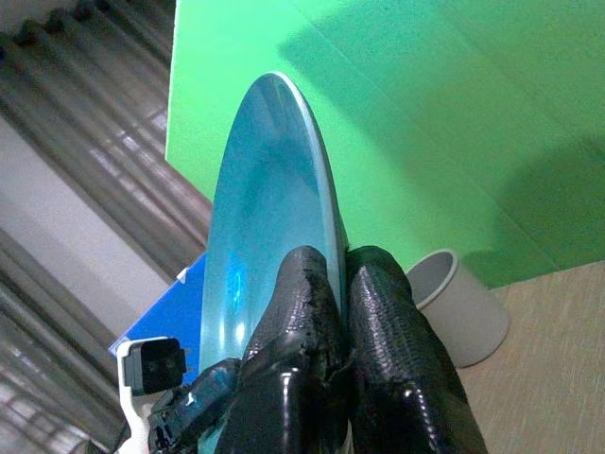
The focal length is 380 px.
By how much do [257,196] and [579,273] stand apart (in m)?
0.308

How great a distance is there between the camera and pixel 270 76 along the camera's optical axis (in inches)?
5.94

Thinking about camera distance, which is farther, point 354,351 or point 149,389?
point 149,389

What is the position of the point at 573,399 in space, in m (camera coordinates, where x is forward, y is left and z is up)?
(0.262, -0.185, -0.121)

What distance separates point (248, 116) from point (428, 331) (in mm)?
147

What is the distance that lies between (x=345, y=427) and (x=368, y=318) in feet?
0.059

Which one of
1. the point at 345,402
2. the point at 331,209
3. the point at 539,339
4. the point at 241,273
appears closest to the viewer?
the point at 345,402

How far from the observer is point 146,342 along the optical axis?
0.308 m

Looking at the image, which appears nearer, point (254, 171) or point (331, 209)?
point (331, 209)

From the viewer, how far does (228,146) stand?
217mm

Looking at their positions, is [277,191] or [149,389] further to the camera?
[149,389]

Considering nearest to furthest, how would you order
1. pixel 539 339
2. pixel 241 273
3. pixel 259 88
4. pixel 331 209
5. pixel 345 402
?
pixel 345 402, pixel 331 209, pixel 259 88, pixel 241 273, pixel 539 339

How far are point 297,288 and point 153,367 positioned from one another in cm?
27.6

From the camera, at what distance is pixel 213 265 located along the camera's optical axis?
0.261 metres

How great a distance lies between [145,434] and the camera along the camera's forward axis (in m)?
0.278

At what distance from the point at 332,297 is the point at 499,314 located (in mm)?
350

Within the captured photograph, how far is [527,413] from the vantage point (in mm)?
282

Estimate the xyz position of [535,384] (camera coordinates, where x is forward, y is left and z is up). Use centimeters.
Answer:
(29.5, -18.0, -12.5)

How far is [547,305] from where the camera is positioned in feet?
1.134

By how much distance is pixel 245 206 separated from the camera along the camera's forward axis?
8.99 inches

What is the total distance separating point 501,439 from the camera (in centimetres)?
28.3

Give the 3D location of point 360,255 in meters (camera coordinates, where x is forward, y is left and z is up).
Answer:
(0.083, -0.013, -0.007)

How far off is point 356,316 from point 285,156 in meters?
0.111
